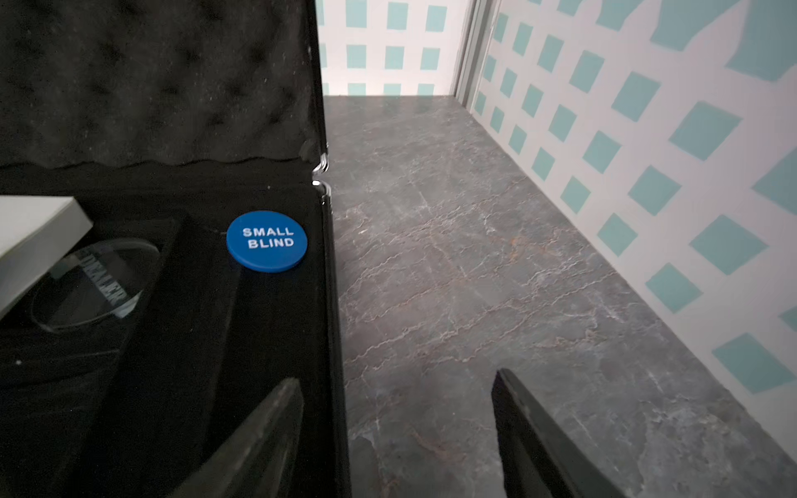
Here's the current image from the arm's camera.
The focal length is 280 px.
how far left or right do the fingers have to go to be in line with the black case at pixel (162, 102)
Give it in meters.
Left: 0.135 m

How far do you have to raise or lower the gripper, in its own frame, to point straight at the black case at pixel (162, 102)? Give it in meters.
Up: 0.083 m

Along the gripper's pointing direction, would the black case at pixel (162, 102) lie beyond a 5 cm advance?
Yep

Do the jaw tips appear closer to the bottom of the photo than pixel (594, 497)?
Nope

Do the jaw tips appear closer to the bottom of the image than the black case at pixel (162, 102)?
Yep

